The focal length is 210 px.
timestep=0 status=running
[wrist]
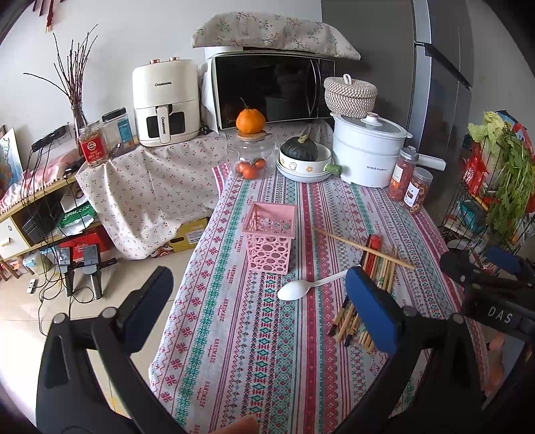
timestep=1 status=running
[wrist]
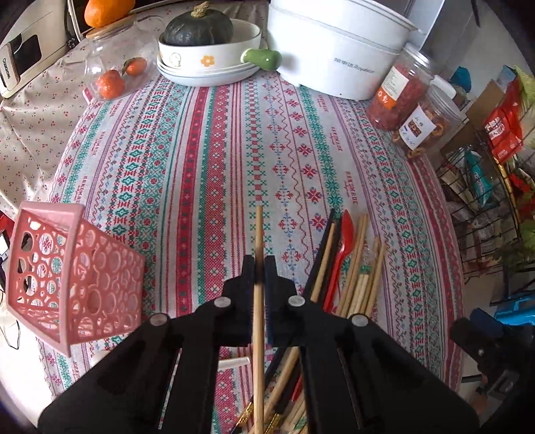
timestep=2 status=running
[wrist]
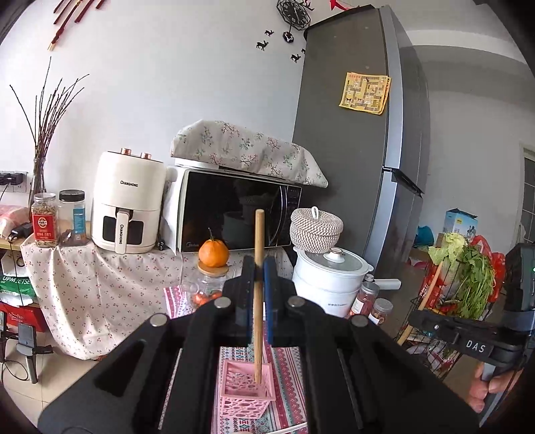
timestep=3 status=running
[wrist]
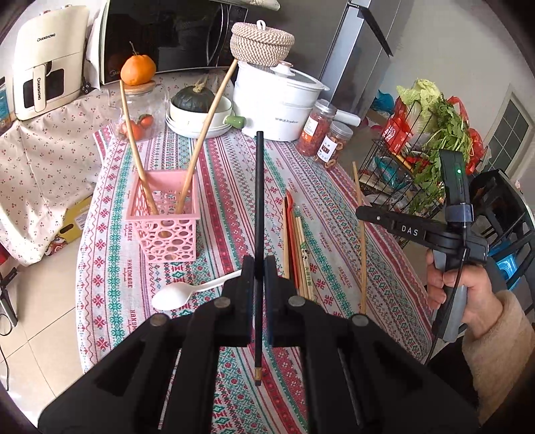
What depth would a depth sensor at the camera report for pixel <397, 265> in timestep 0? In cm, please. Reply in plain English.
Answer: It's about 33.2 centimeters away.
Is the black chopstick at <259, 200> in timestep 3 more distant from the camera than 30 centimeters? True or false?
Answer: False.
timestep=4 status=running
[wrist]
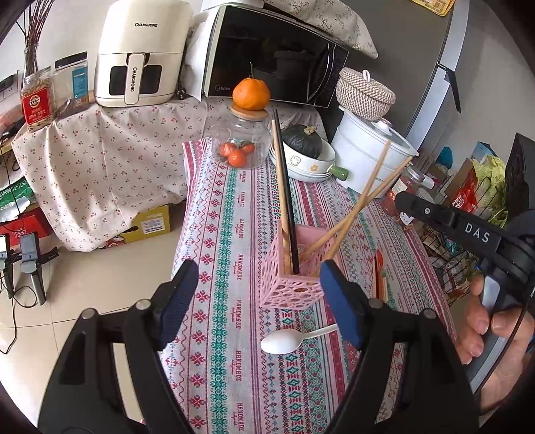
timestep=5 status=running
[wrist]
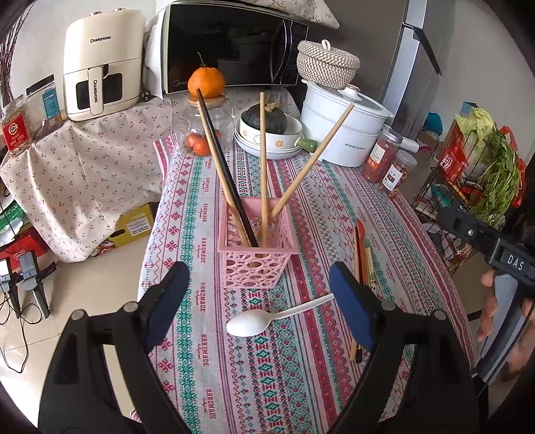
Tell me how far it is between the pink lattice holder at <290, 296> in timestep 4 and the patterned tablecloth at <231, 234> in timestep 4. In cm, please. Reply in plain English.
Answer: approx 14.3 centimeters
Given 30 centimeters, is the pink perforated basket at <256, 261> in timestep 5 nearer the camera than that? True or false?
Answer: True.
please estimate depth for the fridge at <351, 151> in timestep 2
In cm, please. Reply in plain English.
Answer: It's 78.6 centimeters away.
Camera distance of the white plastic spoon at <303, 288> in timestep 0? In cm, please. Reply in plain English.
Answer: Close to 30.5 centimeters.
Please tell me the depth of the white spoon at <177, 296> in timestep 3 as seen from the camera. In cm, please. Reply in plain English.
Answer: Roughly 21.1 centimeters.
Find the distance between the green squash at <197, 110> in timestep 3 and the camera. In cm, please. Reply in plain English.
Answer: 39.4 centimeters.
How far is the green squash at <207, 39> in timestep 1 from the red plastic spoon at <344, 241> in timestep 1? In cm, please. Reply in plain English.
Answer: Around 28.1 centimeters.
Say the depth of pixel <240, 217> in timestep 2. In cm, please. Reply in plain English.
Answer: Roughly 66.2 centimeters from the viewpoint.
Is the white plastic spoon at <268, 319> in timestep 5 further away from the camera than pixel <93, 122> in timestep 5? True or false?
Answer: False.
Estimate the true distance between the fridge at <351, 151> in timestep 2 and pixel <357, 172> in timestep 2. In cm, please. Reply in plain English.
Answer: About 10.4 centimeters apart.
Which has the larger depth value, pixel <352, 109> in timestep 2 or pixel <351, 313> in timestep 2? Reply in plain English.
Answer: Pixel <352, 109> in timestep 2 lies farther out.
